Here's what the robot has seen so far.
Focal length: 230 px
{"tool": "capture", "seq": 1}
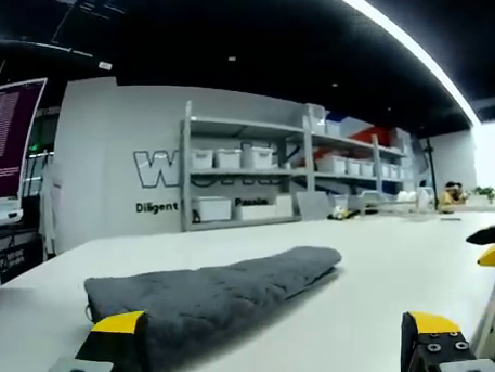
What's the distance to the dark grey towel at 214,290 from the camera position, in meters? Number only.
0.20
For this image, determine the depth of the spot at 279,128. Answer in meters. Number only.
2.83
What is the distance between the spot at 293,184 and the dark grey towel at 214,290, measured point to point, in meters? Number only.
3.30
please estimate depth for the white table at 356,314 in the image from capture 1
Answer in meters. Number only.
0.19
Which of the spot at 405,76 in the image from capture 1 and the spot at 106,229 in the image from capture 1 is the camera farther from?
spot at 405,76 in the image from capture 1
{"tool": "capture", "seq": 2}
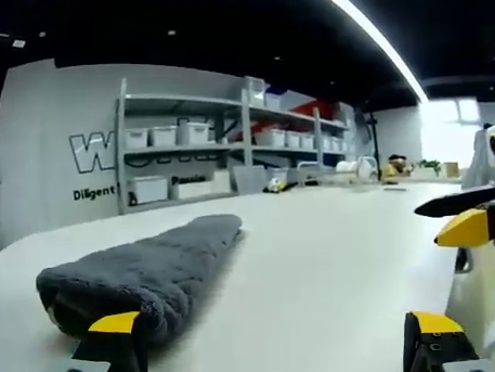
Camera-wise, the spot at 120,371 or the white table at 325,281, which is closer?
spot at 120,371
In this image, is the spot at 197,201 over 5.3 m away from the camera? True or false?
False.
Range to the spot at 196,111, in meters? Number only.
2.98
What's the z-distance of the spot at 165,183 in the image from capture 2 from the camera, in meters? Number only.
2.48
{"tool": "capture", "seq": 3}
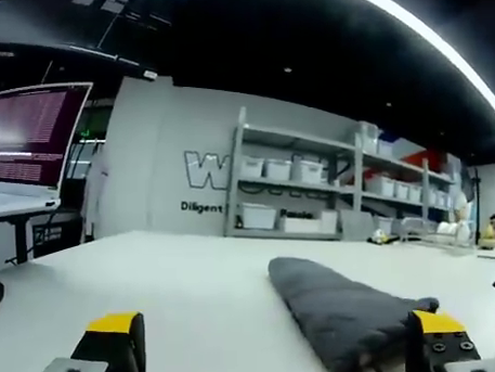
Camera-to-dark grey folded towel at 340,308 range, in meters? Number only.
0.20
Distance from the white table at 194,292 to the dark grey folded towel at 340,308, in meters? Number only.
0.24
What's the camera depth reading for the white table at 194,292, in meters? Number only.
0.35
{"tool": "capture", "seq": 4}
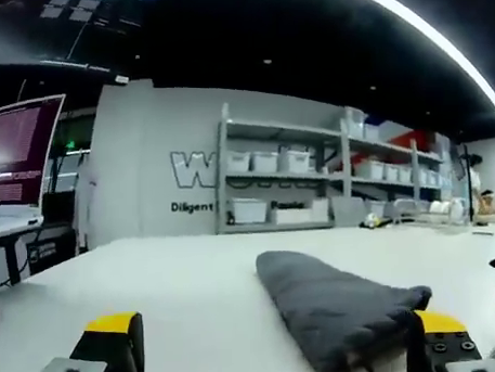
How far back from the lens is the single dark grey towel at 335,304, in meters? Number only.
0.19
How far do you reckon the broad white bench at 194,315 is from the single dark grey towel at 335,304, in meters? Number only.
0.19
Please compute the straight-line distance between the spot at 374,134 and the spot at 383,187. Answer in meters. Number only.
1.05
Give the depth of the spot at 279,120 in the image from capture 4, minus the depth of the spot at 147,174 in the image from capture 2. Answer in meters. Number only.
0.58
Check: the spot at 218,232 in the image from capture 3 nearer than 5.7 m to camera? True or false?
True.
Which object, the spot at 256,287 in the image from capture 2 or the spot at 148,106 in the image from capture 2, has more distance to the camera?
spot at 148,106 in the image from capture 2
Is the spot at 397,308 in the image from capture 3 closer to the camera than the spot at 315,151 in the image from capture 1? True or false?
True.
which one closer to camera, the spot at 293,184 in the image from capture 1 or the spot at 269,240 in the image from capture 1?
spot at 269,240 in the image from capture 1
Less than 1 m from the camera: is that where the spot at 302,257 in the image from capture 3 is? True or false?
True.
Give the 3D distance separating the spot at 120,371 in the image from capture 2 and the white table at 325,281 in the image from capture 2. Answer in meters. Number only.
0.19
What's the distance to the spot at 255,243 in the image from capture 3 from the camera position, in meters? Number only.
1.04
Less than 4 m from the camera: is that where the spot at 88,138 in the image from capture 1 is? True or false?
True.
